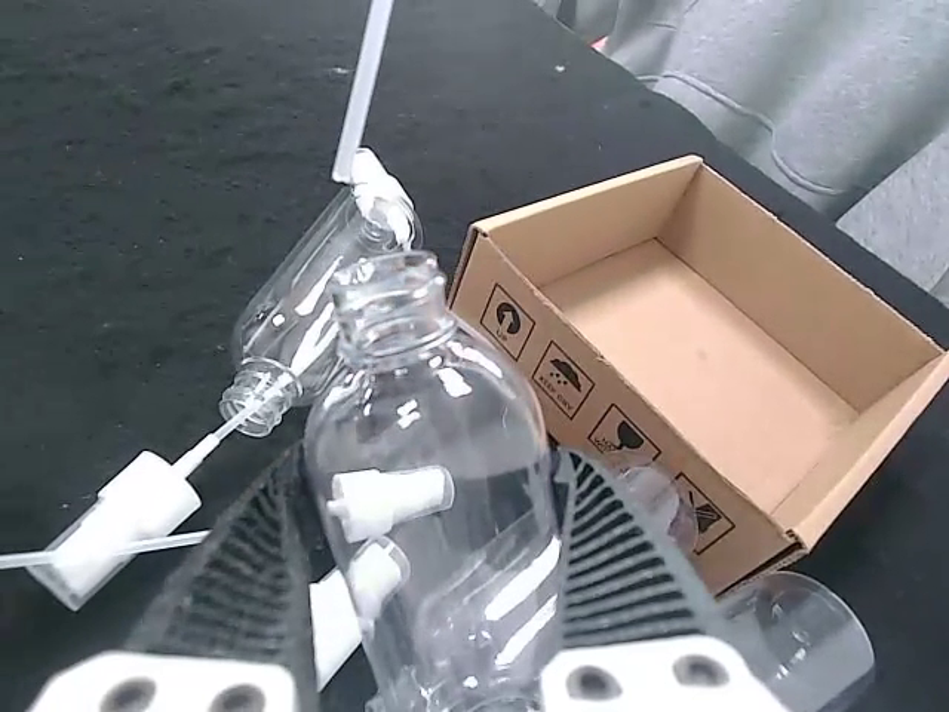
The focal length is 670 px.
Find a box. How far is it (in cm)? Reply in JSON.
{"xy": [712, 343], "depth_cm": 33.7}
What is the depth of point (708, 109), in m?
0.65
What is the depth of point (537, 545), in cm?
11.8
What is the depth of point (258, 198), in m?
0.32
